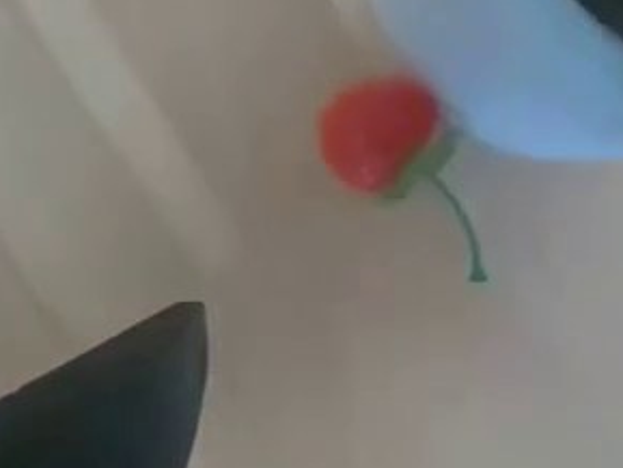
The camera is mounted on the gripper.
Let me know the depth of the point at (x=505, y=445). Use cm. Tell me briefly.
Depth: 17.5 cm.
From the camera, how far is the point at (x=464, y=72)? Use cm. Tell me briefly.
Looks like 15.4 cm.
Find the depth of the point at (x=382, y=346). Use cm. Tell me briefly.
Somewhere near 17.2 cm.
